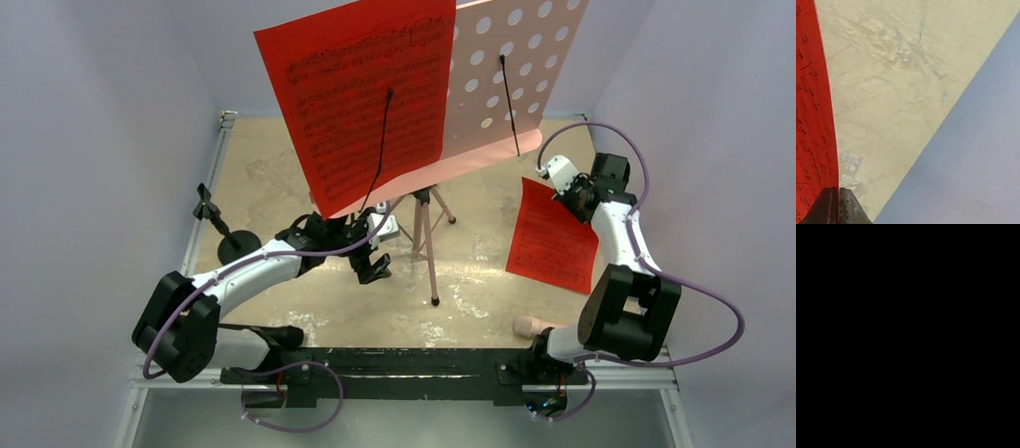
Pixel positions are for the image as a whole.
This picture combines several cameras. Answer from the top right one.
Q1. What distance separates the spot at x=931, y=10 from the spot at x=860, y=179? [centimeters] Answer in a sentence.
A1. The 3D distance between the spot at x=931, y=10 and the spot at x=860, y=179 comes to 14.1 centimeters.

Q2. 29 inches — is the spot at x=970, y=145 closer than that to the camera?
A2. yes

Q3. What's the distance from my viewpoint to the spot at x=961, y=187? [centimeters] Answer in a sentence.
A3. In this image, the depth of the spot at x=961, y=187 is roughly 31.9 centimeters.

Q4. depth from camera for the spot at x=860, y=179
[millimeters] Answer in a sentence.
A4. The range from the camera to the spot at x=860, y=179 is 297 millimeters.

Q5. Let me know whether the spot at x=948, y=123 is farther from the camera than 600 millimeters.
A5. no

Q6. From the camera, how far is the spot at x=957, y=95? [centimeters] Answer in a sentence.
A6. From the lens, the spot at x=957, y=95 is about 33.8 centimeters away.

